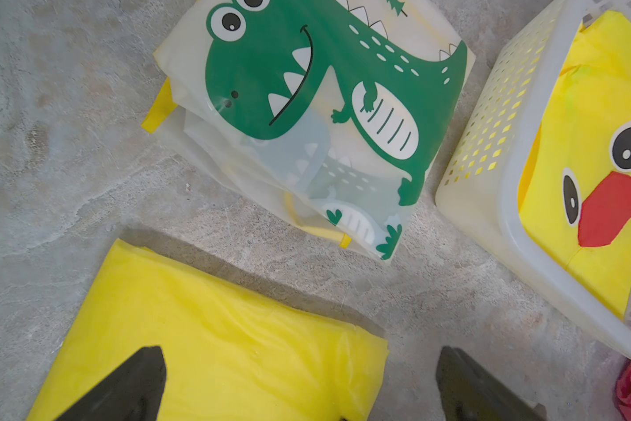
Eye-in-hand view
1. Estimate the distance between the camera and the yellow duck-face raincoat.
A: 31 cm
B: 16 cm
C: 8 cm
A
2. How far away is the white perforated basket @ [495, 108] from the hand's fingertips?
A: 25 cm
B: 44 cm
A
3. Measure the sideways offset of the yellow duck-face raincoat from the jaws.
A: right: 32 cm
B: left: 32 cm
A
4. I need to point straight at the green dinosaur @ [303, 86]. How much left/right, how much up/down?
A: left: 0 cm and up: 5 cm
B: left: 0 cm and down: 5 cm
A
5. Give me the depth of the green dinosaur.
A: 51 cm
B: 33 cm
C: 21 cm
D: 13 cm
C
